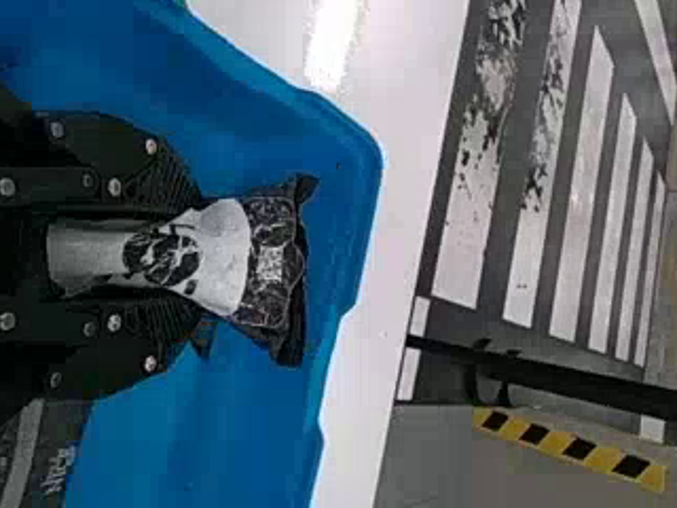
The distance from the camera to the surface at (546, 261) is 283.1 centimetres.
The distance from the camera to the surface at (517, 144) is 241.7 centimetres.
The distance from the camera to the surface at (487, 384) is 227.1 centimetres.
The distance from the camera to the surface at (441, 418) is 201.4 centimetres.
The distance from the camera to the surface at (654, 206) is 511.8 centimetres.
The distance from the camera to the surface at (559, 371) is 133.3 centimetres.
